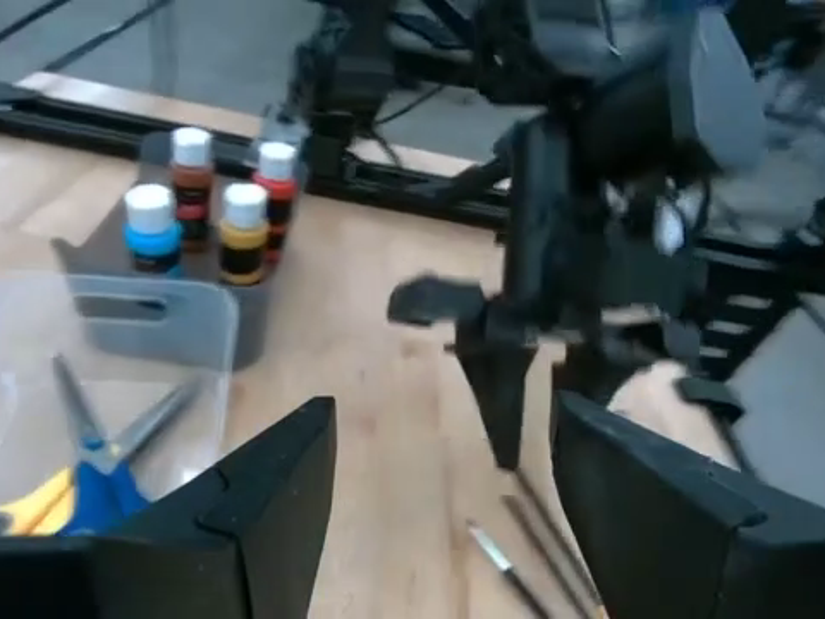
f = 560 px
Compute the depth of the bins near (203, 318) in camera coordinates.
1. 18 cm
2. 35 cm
2
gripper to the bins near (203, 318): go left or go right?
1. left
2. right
1
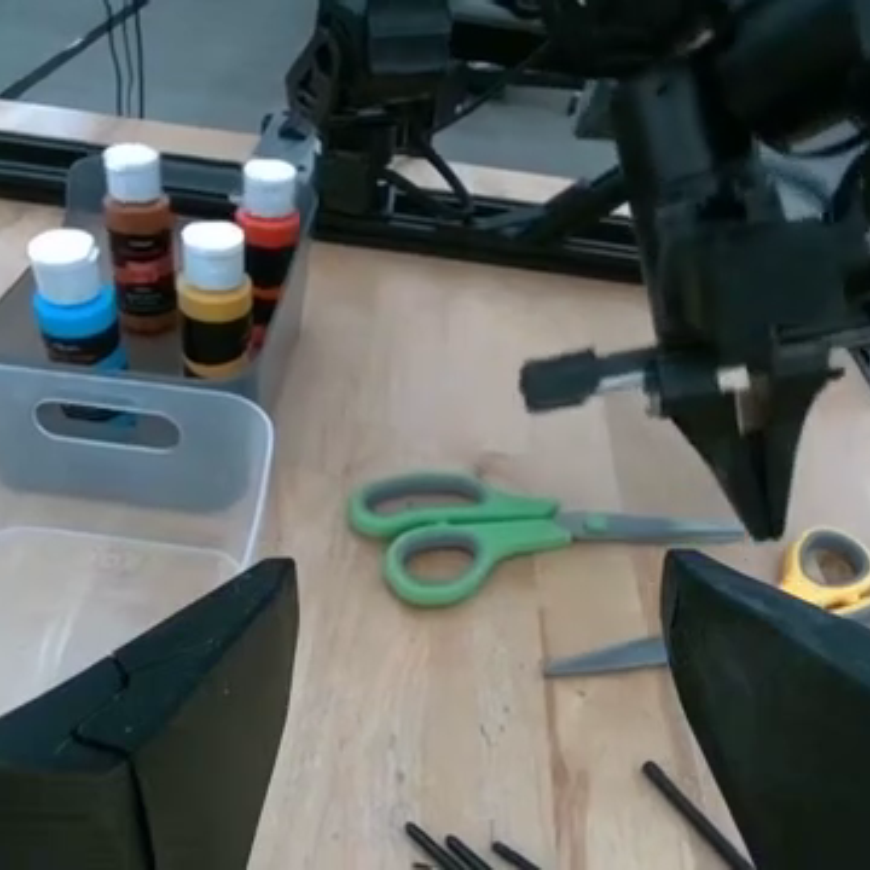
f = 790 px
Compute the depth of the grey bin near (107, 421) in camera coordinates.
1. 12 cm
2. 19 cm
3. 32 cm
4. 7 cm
3
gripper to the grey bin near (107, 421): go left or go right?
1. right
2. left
2
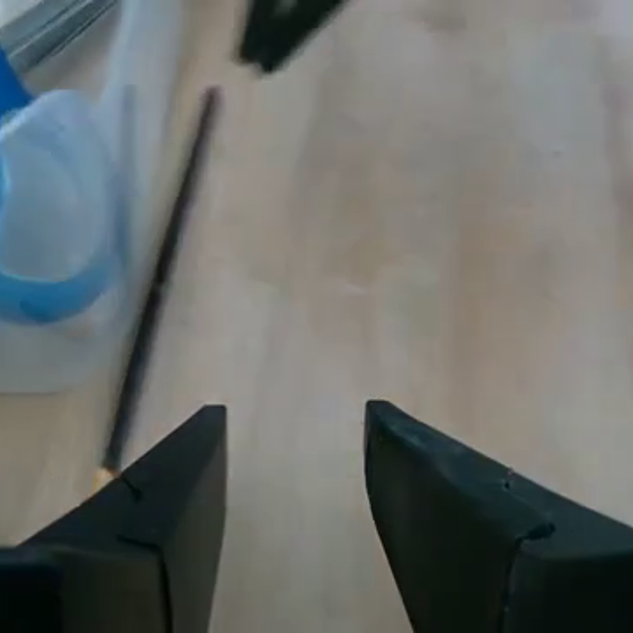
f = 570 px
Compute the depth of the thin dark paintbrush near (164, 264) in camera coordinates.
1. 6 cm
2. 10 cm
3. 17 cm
3
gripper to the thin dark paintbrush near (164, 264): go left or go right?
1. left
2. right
1
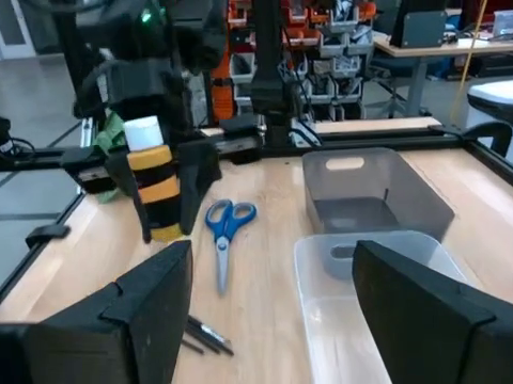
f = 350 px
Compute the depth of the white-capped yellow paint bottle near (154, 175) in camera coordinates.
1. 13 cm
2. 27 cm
2
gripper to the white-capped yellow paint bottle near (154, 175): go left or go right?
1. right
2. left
2
